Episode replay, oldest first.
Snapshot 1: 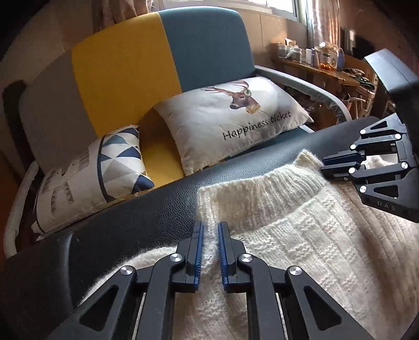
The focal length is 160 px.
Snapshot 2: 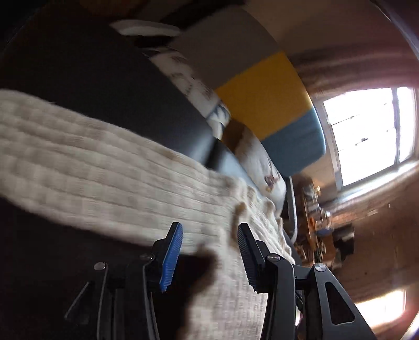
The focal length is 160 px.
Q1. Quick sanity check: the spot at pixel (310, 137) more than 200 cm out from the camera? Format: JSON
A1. {"answer": false}

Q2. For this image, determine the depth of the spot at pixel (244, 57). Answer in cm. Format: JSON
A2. {"answer_cm": 61.1}

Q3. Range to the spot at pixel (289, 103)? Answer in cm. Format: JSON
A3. {"answer_cm": 73.1}

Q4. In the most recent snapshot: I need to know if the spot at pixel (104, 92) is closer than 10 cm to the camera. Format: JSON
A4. {"answer": false}

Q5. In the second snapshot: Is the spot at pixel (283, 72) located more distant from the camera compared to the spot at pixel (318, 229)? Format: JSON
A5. {"answer": false}

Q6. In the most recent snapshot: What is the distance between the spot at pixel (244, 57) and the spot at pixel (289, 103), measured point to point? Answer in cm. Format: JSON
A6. {"answer_cm": 35.0}

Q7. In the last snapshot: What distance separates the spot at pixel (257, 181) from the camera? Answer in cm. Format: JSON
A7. {"answer_cm": 76.7}

